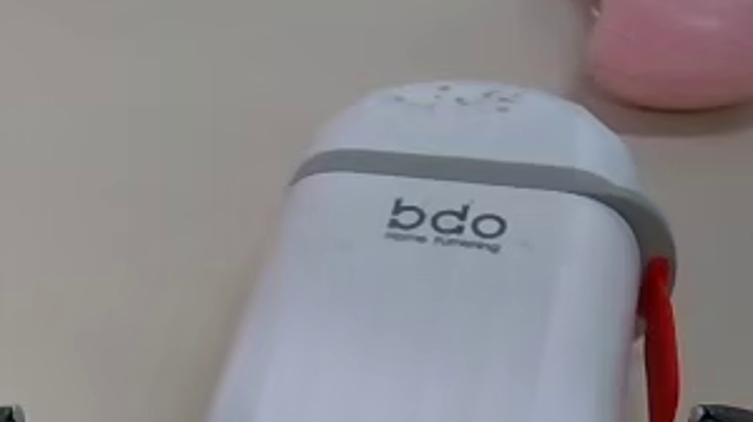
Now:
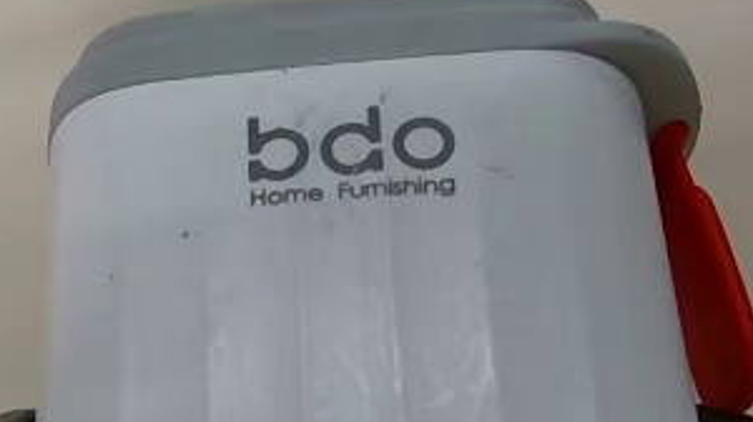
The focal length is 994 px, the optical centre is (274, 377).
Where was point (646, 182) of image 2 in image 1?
on the gripper
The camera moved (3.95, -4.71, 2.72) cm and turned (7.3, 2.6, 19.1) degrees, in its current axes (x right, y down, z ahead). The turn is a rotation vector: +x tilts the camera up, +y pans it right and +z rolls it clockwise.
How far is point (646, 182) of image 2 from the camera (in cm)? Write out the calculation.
Same point in image 1: it moves with the camera, so can't triangulate
Depth by eye ~ 9.6 cm
